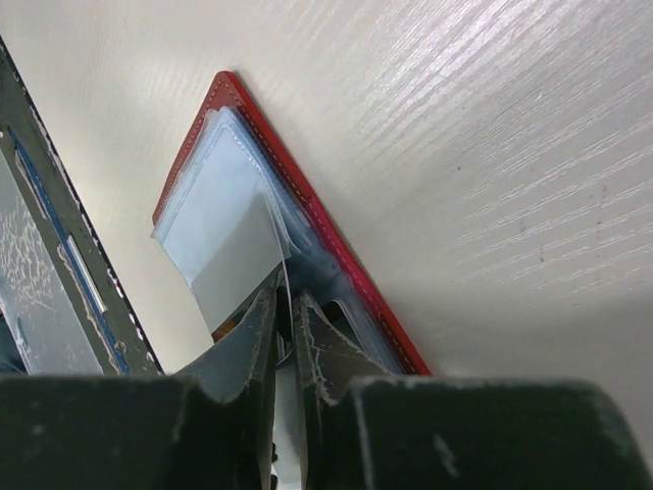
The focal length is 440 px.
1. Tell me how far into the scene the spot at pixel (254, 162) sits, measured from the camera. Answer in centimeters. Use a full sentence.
Relative to the camera, the spot at pixel (254, 162) sits at a depth of 14.8 centimeters.
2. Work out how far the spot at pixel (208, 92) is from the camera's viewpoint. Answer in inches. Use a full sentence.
From the lens, the spot at pixel (208, 92) is about 6.5 inches away.
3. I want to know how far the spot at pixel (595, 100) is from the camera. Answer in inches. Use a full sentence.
The distance between the lens and the spot at pixel (595, 100) is 3.5 inches.
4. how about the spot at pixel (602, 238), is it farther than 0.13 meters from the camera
nope
